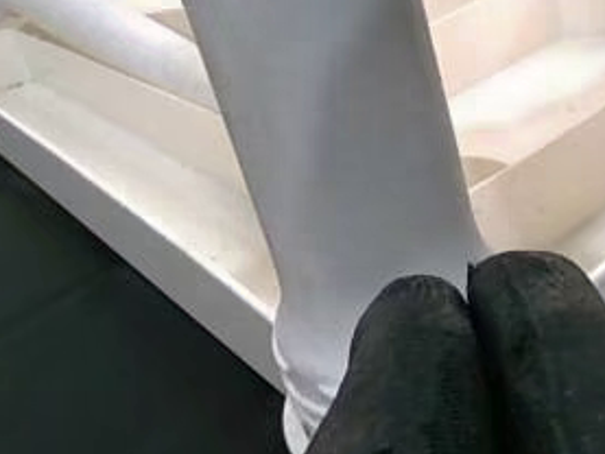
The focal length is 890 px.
Operator: In terms of distance from the camera, does the surface at 531,271 exceed the surface at 571,245? Write 1 for yes and 0 for no.
Robot: 0
Operator: What's the z-distance of the surface at 374,149 from the camera? (in millimetres)
Robot: 125 millimetres
Operator: Estimate the distance from the camera to the surface at 193,452. (in millimetres)
Robot: 220 millimetres
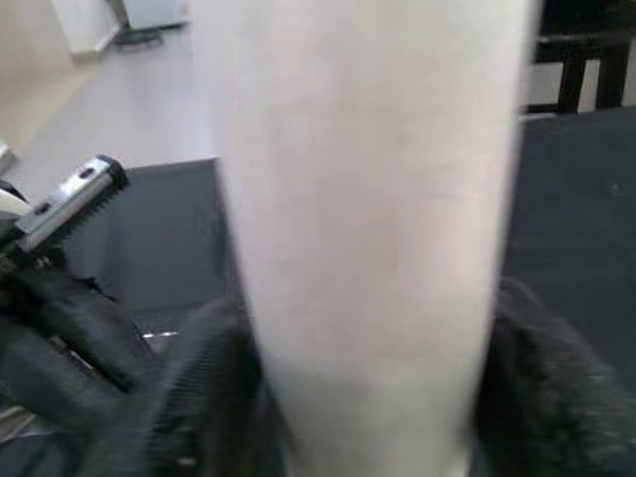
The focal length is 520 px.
Operator: In terms of distance from the camera, does the surface at 538,342 exceed the surface at 17,272? Write 1 for yes and 0 for no.
Robot: 0
Operator: What's the z-distance of the surface at 241,219 from the camera? (in millimetres)
Robot: 63 millimetres
Operator: Estimate the distance from the camera to the surface at 420,454. (in millimetres)
Robot: 73 millimetres
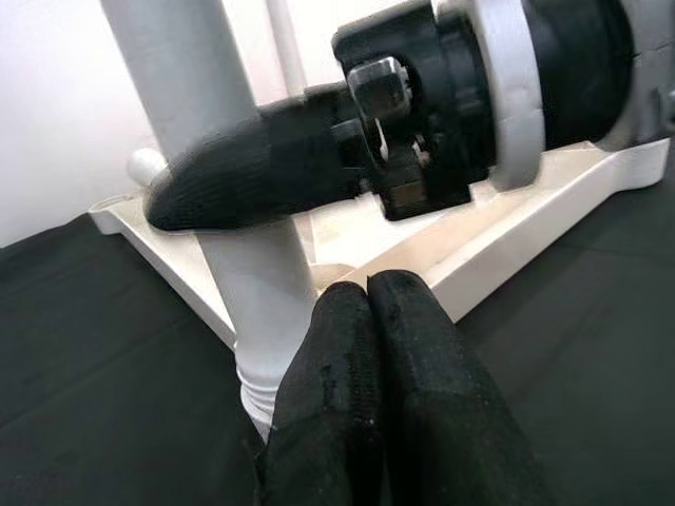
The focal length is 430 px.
Operator: In terms of distance from the camera, does the surface at 302,304 exceed the surface at 434,55? Write 1 for yes and 0 for no.
Robot: 1
Operator: What's the z-distance of the surface at 514,354 from the camera? (in millimetres)
Robot: 216 millimetres
Operator: Estimate the distance from the camera to the surface at 426,328. (in millimetres)
Robot: 70 millimetres
